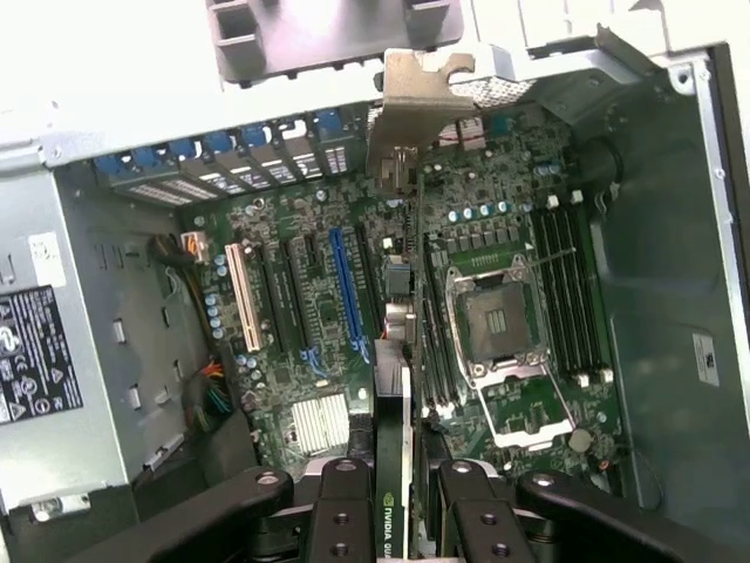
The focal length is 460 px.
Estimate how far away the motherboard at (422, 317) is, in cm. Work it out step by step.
Actual size ≈ 30.5 cm
Edge pixels: (235, 361), (595, 278)
Size in pixels = √((595 − 235)² + (361 − 278)²) = 369 px
Depth = focal length × actual size / size in pixels = 460 × 30.5 / 369 = 38.0 cm
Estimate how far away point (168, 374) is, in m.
0.305
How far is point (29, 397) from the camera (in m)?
0.230
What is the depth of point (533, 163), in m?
0.378
